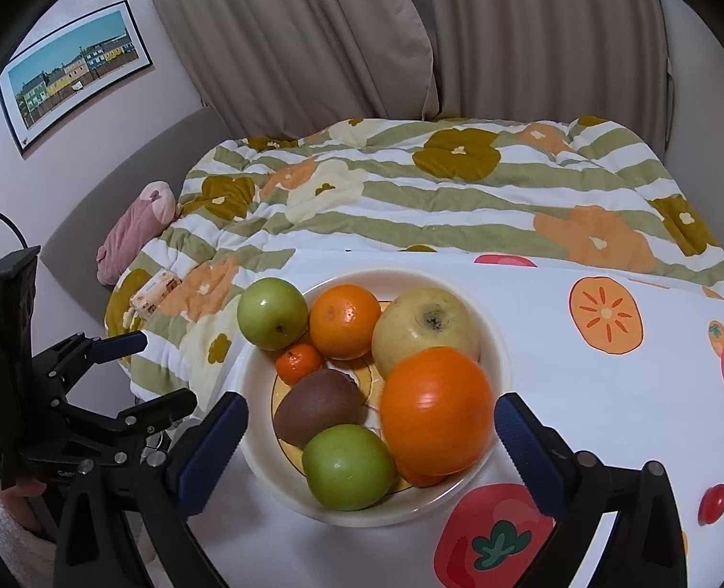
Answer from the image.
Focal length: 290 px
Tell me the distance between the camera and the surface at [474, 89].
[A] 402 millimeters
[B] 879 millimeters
B
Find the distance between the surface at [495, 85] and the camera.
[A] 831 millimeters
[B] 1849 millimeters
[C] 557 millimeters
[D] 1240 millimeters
A
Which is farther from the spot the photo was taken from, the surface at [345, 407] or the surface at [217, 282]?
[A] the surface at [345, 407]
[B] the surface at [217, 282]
B
